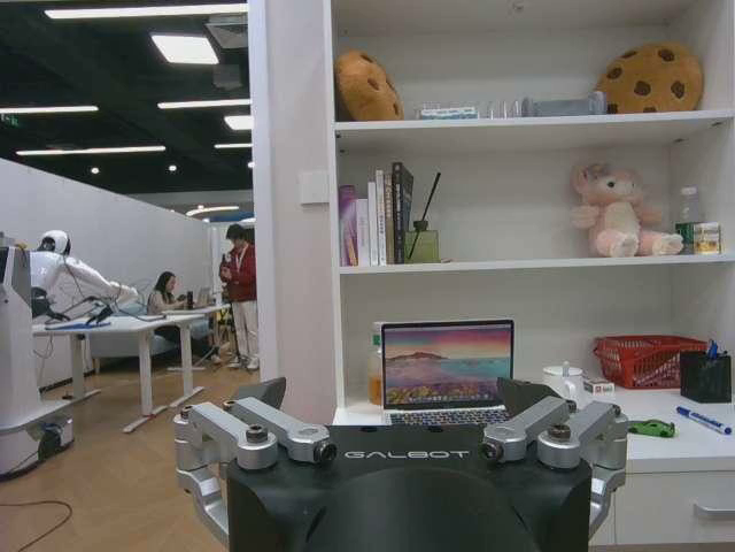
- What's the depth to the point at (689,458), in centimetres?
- around 76 centimetres
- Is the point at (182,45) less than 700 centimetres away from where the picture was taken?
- yes
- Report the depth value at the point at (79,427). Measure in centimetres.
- around 330 centimetres
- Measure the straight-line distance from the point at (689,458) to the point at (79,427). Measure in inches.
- around 148 inches
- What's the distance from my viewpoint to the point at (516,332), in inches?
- around 52 inches
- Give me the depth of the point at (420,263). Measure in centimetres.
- around 109 centimetres
